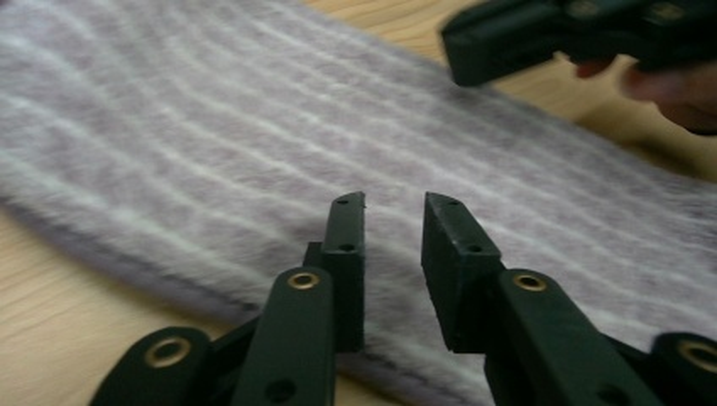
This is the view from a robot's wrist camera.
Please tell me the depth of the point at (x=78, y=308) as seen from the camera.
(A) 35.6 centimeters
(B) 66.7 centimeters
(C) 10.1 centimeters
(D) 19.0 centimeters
(C) 10.1 centimeters
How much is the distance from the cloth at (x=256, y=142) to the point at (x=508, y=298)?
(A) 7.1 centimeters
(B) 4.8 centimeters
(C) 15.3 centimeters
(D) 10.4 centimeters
(D) 10.4 centimeters
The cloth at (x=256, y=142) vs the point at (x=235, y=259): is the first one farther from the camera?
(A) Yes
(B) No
(A) Yes
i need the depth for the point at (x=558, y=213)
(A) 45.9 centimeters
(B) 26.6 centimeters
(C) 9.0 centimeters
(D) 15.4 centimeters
(D) 15.4 centimeters
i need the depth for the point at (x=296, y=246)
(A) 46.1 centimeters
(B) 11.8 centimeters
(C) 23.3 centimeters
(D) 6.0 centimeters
(B) 11.8 centimeters
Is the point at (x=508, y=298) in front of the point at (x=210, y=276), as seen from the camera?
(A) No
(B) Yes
(B) Yes
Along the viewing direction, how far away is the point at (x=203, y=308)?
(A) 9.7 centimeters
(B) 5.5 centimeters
(A) 9.7 centimeters
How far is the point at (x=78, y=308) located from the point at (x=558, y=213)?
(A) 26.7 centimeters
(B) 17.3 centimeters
(B) 17.3 centimeters
